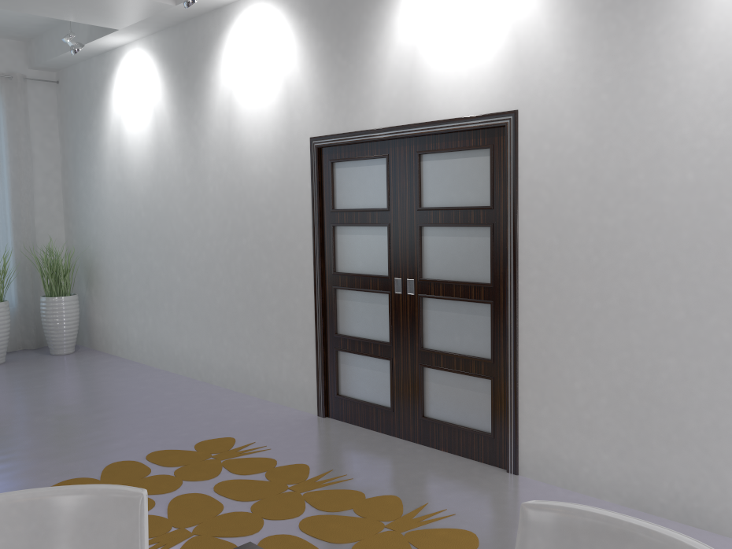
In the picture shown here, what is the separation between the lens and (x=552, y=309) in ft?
12.3

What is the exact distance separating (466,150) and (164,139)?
351 centimetres

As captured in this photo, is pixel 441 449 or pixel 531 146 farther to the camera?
pixel 441 449

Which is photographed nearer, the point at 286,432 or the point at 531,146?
the point at 531,146

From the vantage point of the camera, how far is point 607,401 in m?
3.56

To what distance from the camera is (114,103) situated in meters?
7.20

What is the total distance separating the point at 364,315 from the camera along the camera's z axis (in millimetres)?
4851

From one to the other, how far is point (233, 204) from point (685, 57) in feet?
12.2

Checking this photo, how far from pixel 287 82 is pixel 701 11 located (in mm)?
2969

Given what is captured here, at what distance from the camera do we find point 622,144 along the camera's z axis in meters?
3.39

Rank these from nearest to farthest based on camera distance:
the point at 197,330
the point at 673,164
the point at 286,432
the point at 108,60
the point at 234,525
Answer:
the point at 673,164, the point at 234,525, the point at 286,432, the point at 197,330, the point at 108,60

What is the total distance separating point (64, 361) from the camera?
7416 mm

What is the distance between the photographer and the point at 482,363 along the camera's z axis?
4132 millimetres

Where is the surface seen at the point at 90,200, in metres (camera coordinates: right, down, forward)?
(-3.06, -0.82, 7.80)

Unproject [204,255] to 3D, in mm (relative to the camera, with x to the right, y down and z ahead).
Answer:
(-1430, -171, 6202)

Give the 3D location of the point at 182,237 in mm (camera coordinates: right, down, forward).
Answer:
(-1690, -337, 6450)

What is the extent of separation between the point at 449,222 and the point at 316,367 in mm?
1649

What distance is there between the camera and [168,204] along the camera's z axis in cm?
659

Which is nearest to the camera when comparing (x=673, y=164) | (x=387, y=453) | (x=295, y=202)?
(x=673, y=164)

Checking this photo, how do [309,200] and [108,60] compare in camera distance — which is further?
[108,60]

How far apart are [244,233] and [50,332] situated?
3.25 meters

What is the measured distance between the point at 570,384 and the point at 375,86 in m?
2.25

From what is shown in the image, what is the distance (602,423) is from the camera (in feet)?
11.8
